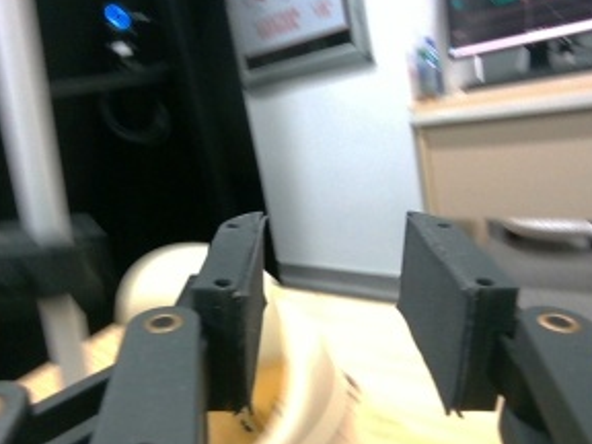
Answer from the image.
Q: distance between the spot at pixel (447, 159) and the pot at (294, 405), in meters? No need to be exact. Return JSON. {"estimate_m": 1.4}
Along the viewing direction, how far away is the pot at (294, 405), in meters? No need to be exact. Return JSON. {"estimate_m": 0.2}
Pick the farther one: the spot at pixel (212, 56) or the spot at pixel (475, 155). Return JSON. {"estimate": "spot at pixel (212, 56)"}
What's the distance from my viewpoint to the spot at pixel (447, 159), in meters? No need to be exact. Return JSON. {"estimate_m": 1.5}
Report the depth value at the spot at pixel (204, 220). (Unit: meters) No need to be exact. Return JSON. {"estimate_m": 1.9}
